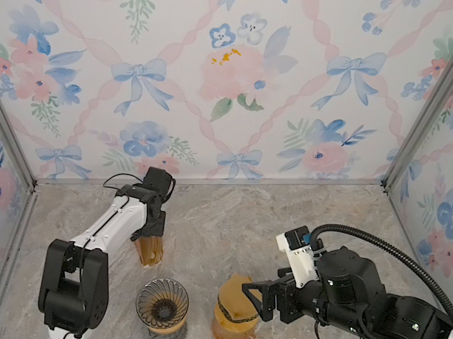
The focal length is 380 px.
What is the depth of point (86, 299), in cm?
56.4
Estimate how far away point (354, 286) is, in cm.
48.8
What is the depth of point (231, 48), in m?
0.958
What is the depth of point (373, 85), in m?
1.026
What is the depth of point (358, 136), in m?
1.160
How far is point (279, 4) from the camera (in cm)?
87.3
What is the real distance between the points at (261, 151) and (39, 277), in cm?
76.3
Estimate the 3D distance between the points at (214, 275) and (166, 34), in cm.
63.1
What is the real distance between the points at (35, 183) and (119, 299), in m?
0.559
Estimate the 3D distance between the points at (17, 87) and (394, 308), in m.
1.019
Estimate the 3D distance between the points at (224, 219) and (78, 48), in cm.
61.3
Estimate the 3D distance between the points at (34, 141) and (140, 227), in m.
0.636
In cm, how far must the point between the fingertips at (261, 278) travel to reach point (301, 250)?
13.2
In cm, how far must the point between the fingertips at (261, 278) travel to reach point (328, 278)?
20.5
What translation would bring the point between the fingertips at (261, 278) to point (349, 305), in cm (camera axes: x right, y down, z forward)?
8.0, 0.6, -18.9
